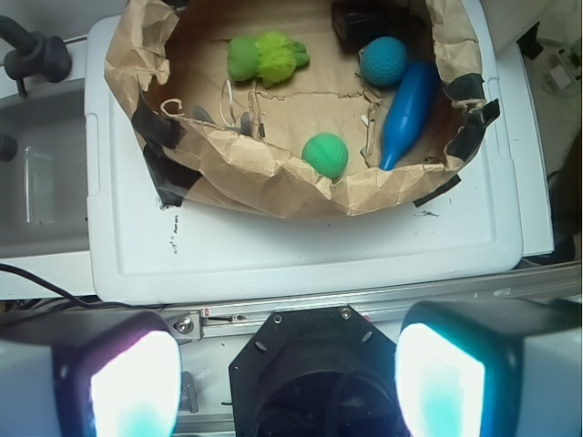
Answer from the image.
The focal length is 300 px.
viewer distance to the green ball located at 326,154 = 26.8 cm
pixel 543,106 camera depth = 28.5 cm
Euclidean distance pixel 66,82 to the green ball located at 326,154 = 27.1 cm
